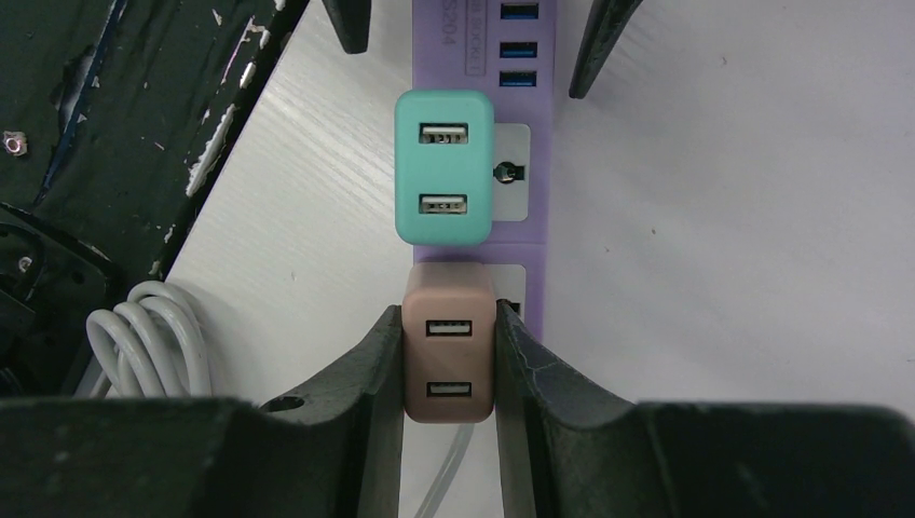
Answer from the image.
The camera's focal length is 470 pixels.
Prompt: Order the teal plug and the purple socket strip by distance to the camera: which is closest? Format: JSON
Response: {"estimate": "teal plug"}

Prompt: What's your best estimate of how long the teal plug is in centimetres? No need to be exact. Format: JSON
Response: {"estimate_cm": 4}

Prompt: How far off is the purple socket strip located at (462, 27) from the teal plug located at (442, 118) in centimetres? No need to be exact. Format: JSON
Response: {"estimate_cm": 6}

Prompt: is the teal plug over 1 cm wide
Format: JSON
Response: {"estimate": true}

